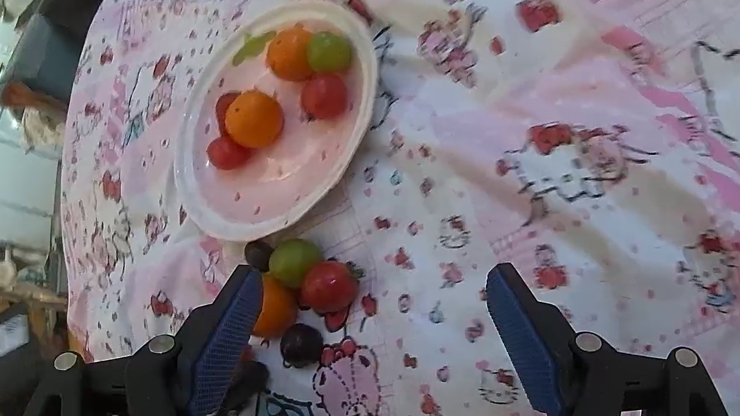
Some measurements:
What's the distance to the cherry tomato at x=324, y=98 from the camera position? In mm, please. 243 millimetres or so.
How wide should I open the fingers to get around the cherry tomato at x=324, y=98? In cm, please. Approximately 3.3 centimetres.
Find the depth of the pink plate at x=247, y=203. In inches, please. Its depth is about 10.6 inches.
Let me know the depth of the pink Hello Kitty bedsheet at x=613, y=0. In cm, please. Around 16.0 centimetres.
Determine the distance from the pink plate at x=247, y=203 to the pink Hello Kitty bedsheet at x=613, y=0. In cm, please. approx 28.3 centimetres
